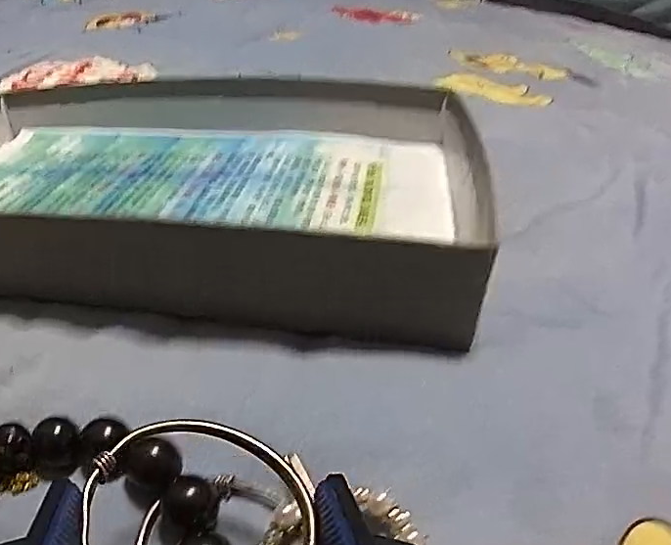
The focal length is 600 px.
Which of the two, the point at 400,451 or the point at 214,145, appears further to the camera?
the point at 214,145

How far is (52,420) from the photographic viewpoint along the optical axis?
0.15 m

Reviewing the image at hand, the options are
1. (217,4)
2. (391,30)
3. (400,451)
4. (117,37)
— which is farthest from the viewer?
(217,4)

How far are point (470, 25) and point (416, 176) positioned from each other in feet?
1.96

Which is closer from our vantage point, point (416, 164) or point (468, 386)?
point (468, 386)

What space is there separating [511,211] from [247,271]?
0.16 meters

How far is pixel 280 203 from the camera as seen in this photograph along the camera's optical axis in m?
0.27

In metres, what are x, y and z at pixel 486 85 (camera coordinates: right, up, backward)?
(0.136, 0.161, -0.494)

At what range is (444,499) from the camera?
14.1cm

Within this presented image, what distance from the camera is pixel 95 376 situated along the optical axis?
17.1 centimetres

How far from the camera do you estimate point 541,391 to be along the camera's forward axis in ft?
0.57

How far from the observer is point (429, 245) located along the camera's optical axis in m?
0.17

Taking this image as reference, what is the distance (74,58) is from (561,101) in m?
0.46

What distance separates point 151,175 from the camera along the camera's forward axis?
0.30 meters

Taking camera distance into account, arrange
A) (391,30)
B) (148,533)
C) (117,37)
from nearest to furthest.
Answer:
(148,533)
(117,37)
(391,30)

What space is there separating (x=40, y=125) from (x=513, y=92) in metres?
0.37

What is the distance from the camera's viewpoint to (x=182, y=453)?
0.492 ft

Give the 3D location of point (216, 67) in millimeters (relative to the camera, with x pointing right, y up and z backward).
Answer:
(-98, 185, -510)

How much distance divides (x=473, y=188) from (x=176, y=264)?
0.12 metres

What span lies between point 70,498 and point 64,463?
49mm

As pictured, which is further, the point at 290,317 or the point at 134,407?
the point at 290,317

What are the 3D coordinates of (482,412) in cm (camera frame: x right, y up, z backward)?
(4.3, -3.8, -16.5)

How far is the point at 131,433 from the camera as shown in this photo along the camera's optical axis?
0.14m
